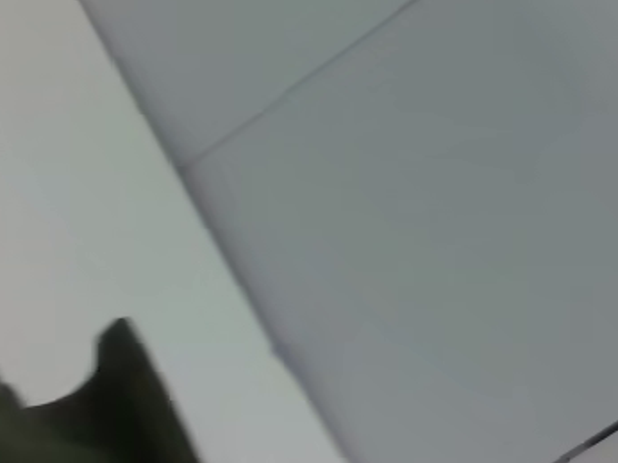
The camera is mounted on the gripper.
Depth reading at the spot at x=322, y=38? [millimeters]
900 millimetres
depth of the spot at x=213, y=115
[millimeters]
923 millimetres
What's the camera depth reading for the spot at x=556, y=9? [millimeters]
832 millimetres
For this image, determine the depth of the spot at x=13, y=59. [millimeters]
704 millimetres
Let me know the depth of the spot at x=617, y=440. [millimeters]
751 millimetres
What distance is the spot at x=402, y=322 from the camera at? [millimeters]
822 millimetres
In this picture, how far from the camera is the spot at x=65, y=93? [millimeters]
762 millimetres
